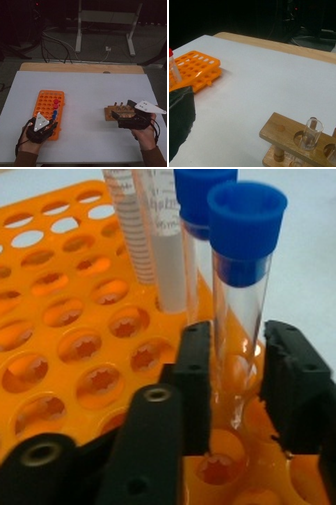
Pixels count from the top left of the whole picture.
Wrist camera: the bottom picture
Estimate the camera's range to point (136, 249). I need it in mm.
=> 135
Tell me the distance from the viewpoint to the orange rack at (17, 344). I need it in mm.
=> 141
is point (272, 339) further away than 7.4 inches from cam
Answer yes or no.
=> no
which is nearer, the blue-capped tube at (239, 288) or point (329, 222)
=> blue-capped tube at (239, 288)
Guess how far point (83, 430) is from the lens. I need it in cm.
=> 10.8
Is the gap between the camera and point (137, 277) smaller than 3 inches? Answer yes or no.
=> no
